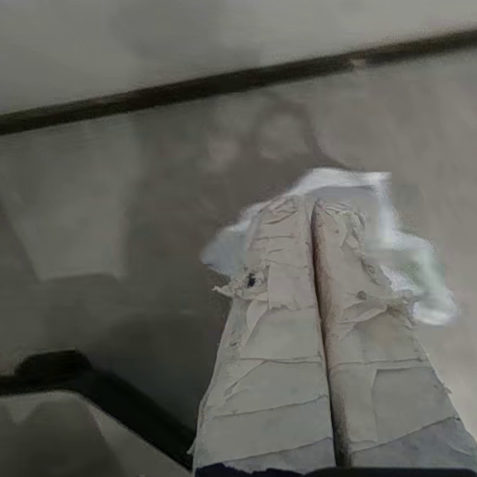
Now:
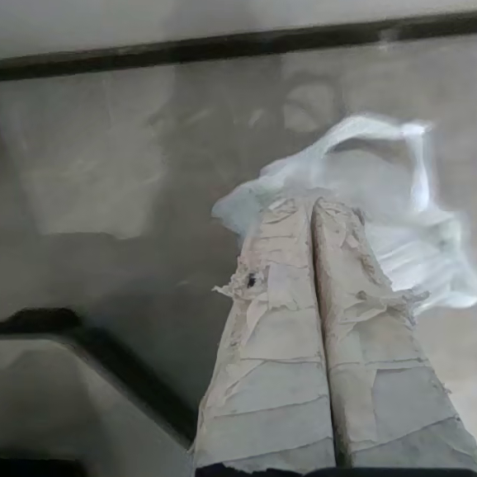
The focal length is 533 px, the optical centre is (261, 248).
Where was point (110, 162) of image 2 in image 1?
[98, 207]
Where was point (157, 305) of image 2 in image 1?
[156, 338]
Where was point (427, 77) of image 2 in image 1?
[390, 101]
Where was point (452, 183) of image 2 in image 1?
[420, 200]
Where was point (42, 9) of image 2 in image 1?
[22, 74]
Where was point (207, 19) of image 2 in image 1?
[178, 67]
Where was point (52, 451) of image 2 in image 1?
out of view
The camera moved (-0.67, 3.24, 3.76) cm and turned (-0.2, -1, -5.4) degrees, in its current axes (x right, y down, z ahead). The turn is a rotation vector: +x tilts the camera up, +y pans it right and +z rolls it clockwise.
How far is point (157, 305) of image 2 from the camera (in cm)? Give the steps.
Same point in image 1: (156, 338)
Lens distortion: small
Without the rotation = (156, 338) rotated by (0.2, 1, 5.4) degrees = (158, 326)
Parallax in y = 326 - 305 = 21 px
Pixels from centre = 326 - 248 = 78 px
Depth = (focal length * move down - pixels from centre * move ahead) / parallax = (533 * 3.24 - 78 * 3.76) / 21 = (1726.92 - 293.28) / 21 = 1433.64 / 21 = 68.3 cm
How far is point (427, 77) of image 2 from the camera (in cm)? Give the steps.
Same point in image 1: (390, 101)
Lens distortion: small
Without the rotation = (390, 101) rotated by (0.2, 1, 5.4) degrees = (413, 112)
Parallax in y = 112 - 77 = 35 px
Pixels from centre = 112 - 248 = -136 px
Depth = (focal length * move down - pixels from centre * move ahead) / parallax = (533 * 3.24 - (-136) * 3.76) / 35 = (1726.92 - (-511.36)) / 35 = 2238.28 / 35 = 64.0 cm
